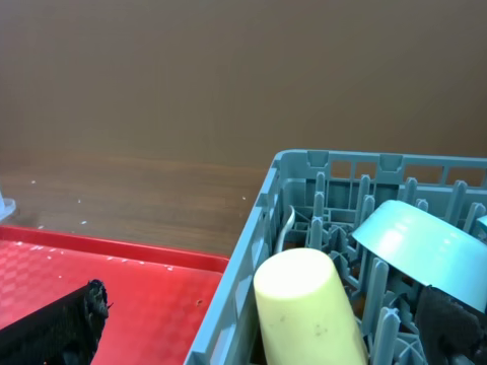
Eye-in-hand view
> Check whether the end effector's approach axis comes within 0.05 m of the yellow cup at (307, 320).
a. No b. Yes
a
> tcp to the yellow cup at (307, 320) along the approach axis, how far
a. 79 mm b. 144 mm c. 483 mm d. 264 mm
a
